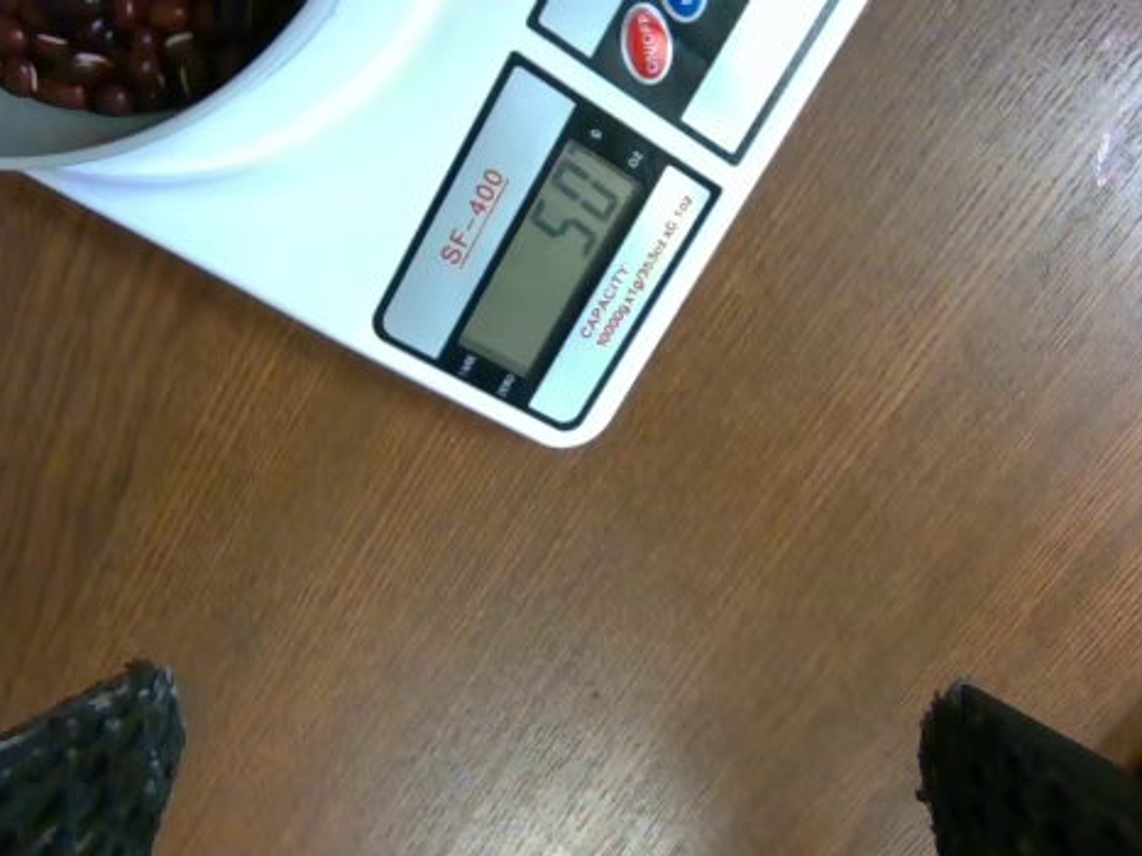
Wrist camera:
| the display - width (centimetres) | 2 |
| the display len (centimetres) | 5 |
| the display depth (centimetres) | 18 |
